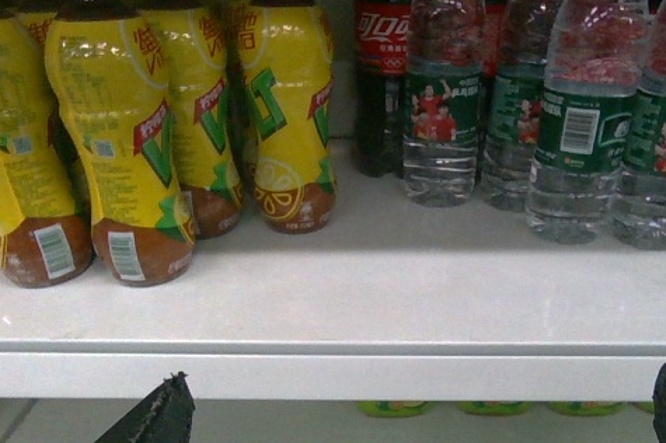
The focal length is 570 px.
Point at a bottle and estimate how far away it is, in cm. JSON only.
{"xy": [105, 60], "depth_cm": 30.6}
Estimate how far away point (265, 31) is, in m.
0.370
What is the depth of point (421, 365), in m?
0.332
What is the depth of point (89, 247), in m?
0.390
